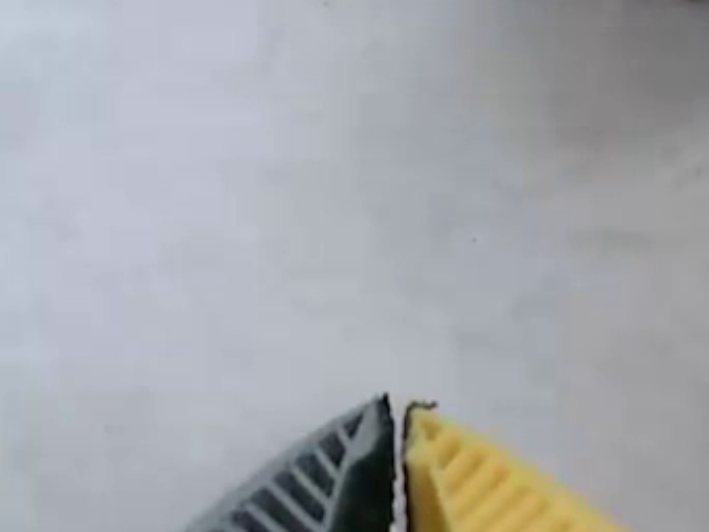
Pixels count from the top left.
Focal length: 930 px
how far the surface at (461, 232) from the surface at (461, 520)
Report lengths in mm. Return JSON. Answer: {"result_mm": 100}
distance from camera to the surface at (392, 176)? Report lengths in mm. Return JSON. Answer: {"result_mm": 217}
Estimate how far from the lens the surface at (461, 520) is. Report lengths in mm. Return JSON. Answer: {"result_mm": 110}
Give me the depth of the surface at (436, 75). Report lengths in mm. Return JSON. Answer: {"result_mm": 221}
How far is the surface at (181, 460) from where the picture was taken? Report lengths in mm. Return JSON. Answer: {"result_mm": 218}
